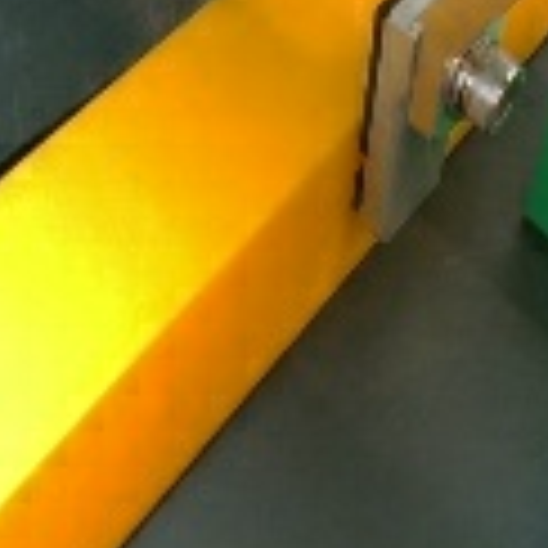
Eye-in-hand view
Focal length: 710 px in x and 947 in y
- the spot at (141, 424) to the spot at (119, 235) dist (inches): 0.9
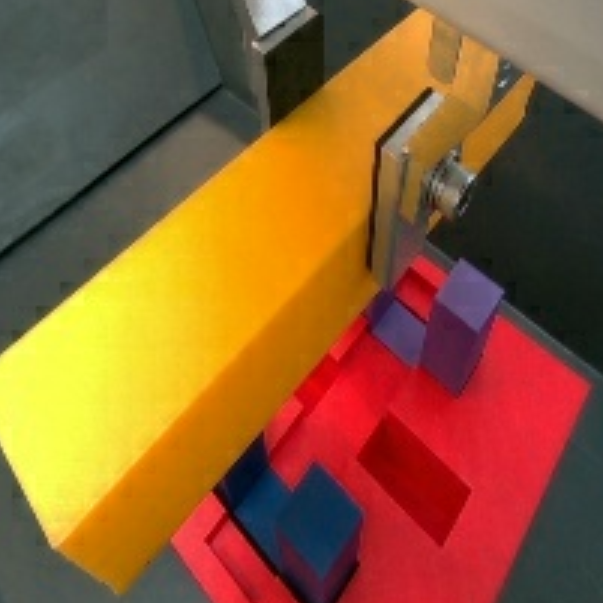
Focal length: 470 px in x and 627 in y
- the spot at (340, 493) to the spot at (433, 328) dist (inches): 4.2
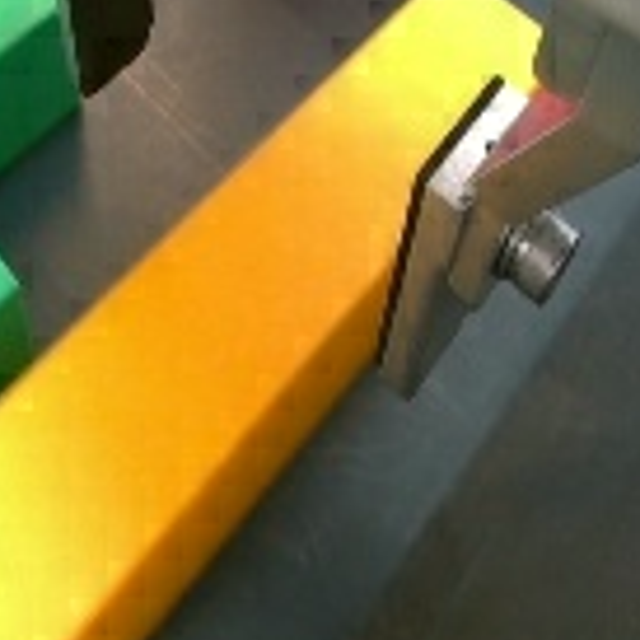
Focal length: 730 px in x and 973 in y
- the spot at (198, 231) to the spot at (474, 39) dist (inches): 3.4
